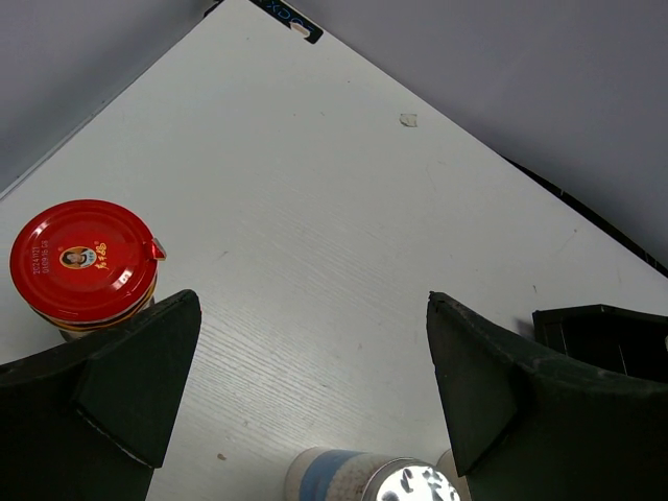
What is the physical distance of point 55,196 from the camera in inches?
13.28

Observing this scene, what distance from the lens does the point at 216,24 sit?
0.470m

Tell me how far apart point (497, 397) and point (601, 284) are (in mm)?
585

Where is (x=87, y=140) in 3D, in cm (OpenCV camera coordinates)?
(-21.5, -10.2, 36.5)

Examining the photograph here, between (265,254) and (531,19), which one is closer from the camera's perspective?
(265,254)

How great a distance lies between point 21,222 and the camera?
12.61 inches

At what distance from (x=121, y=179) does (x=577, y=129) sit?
22.10 inches

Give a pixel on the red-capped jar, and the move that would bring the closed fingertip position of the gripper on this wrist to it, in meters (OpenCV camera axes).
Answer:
(82, 257), offset (-0.116, -0.015, 0.053)

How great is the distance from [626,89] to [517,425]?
1.859 feet

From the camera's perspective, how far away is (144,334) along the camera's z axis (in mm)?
106

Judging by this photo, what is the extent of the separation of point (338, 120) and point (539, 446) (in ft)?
1.506

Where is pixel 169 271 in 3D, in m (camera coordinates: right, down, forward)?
(-0.134, 0.015, 0.350)

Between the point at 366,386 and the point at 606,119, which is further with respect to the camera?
the point at 606,119

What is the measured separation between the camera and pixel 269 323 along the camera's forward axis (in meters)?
0.366

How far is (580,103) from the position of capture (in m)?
0.516

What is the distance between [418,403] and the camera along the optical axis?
15.41 inches

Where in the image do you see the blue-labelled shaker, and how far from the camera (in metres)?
(360, 481), 0.219 metres

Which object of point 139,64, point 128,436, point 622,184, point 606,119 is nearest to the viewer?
point 128,436

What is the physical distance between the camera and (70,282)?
0.646 ft
